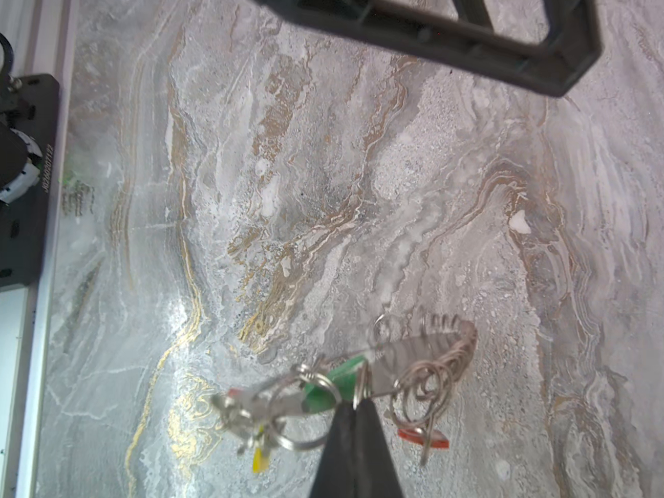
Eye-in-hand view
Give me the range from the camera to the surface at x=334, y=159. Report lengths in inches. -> 12.4 inches
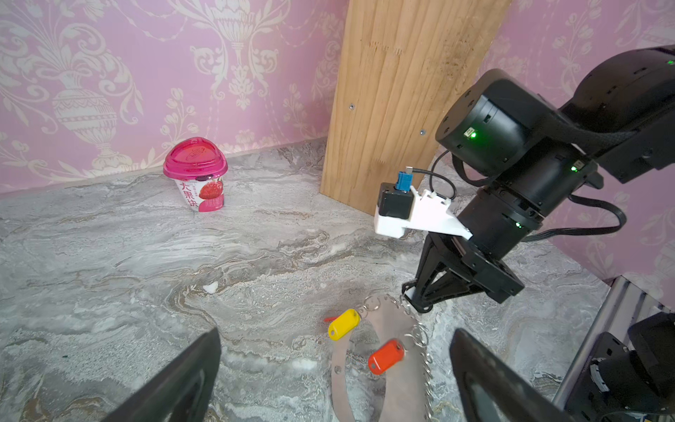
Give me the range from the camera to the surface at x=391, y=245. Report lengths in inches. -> 19.4 inches
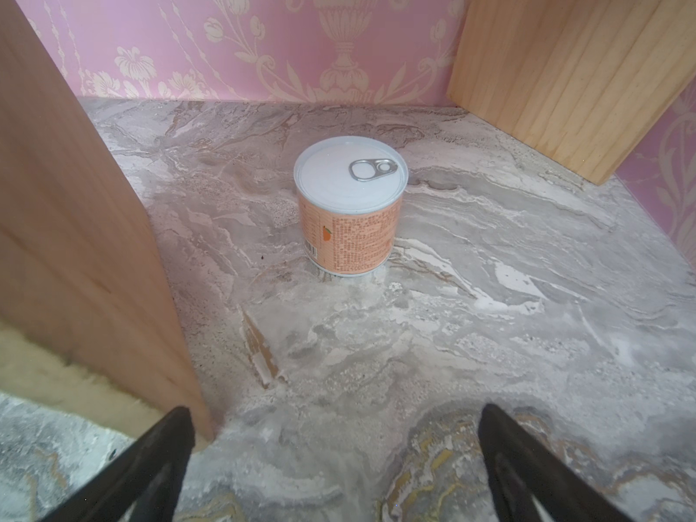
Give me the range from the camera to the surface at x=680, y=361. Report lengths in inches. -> 7.7 inches
